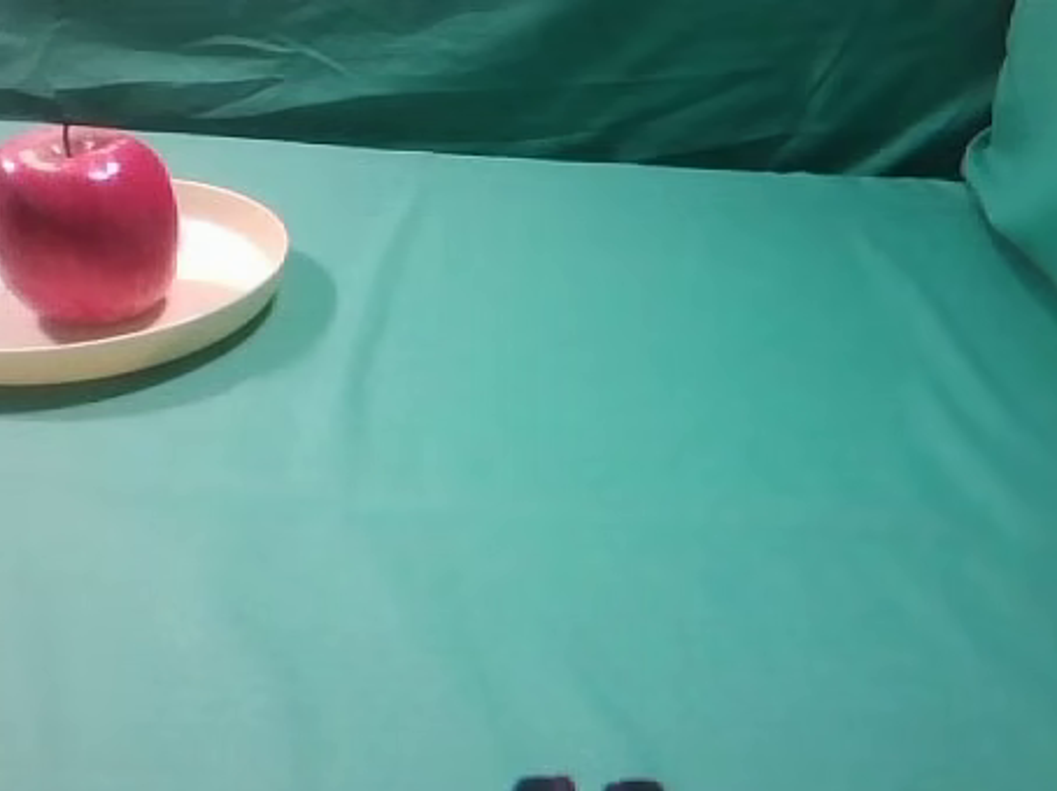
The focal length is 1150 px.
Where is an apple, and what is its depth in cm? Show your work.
Pixel: (77, 210)
Edges: (76, 129), (76, 324)
Span in the image = 324 - 129 = 195 px
True span ≈ 7.7 cm
Distance from the camera = focal length × true span / span in the image = 1150 × 7.7 / 195 = 45.4 cm
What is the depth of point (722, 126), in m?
0.698
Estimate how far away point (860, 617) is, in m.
0.356
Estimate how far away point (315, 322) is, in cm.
50.1
